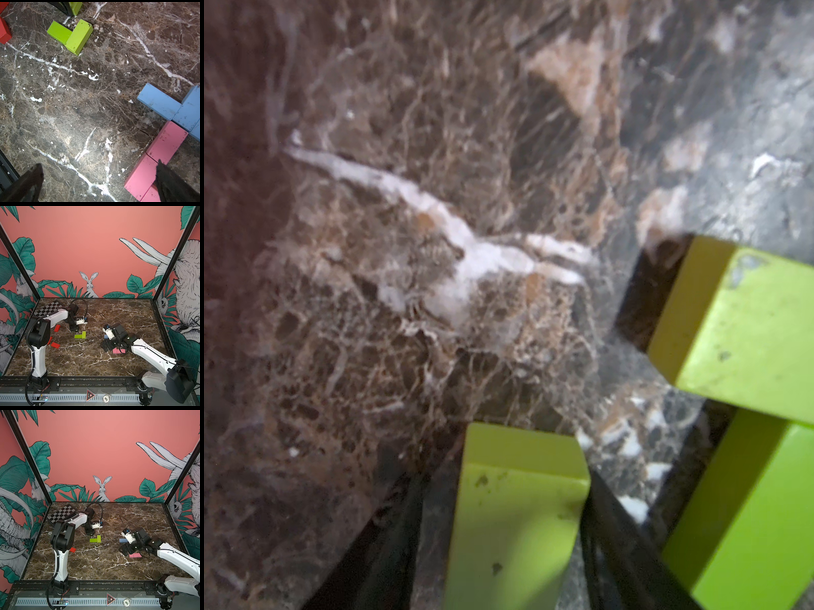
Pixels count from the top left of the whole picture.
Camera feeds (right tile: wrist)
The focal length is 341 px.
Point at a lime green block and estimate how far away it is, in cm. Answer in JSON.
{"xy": [514, 528], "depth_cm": 8.2}
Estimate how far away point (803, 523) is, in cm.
8.3
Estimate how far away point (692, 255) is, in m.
0.075
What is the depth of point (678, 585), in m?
0.059
